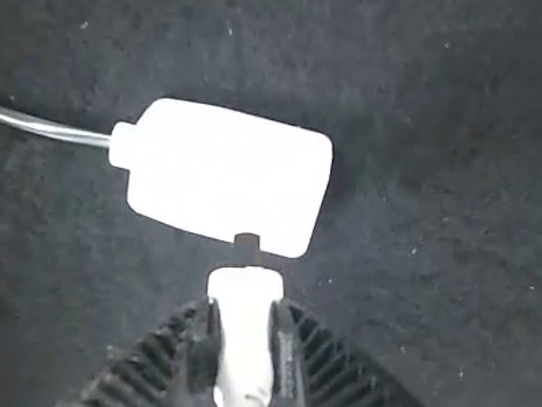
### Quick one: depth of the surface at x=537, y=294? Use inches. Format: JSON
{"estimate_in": 7}

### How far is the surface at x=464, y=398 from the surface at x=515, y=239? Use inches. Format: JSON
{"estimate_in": 3}

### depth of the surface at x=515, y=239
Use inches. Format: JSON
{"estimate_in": 7}

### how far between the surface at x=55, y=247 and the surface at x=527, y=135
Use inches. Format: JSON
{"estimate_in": 5}

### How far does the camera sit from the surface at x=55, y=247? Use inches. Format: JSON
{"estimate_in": 7}

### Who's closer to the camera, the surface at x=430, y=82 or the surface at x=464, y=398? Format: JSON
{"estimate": "surface at x=430, y=82"}

